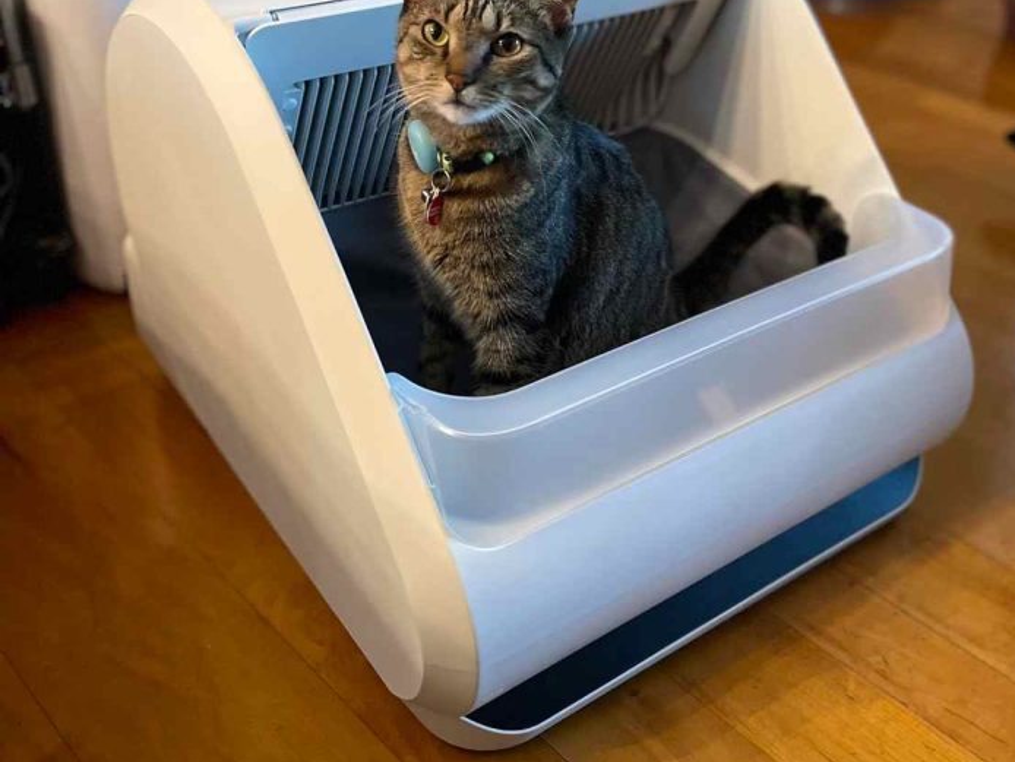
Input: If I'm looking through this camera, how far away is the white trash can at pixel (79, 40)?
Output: 1.237 m
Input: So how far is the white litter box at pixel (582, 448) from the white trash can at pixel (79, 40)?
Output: 0.584 m
